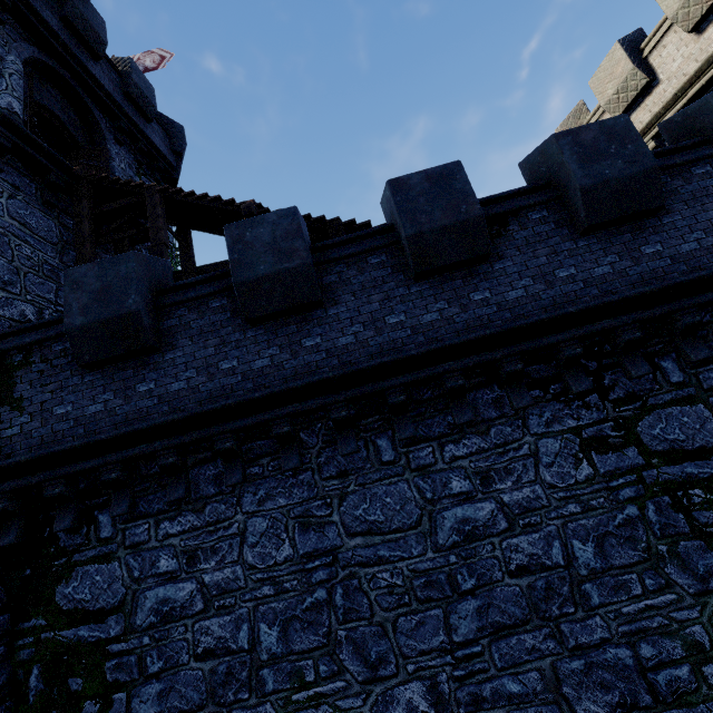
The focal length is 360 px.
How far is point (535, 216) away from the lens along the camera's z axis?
21.0 feet

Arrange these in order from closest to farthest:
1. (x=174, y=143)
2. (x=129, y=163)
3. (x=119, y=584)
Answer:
1. (x=119, y=584)
2. (x=129, y=163)
3. (x=174, y=143)

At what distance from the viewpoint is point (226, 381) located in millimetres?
6105

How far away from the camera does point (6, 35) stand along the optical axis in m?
9.59

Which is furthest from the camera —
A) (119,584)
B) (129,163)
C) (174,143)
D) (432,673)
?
(174,143)

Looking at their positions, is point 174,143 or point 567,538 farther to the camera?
point 174,143

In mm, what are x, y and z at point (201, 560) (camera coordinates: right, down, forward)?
(-2558, 3364, 5867)

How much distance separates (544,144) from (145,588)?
10326mm

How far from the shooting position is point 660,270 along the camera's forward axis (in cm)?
596

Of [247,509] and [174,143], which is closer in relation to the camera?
[247,509]

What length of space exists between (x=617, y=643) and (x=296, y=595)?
15.5 ft

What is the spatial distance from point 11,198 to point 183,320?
6083mm

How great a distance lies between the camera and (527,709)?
16.4 ft

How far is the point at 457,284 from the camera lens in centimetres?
620

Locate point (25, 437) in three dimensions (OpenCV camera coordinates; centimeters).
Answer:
(-572, 139, 616)

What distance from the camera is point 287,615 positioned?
5.55m

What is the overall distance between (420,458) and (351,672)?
3.26 m

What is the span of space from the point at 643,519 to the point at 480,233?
5.15 metres

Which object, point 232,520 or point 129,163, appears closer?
point 232,520

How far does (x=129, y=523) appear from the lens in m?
6.12

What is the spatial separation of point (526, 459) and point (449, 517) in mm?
1575

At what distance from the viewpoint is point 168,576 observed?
230 inches

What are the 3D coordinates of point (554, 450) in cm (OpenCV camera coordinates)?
(324, 154, 584)
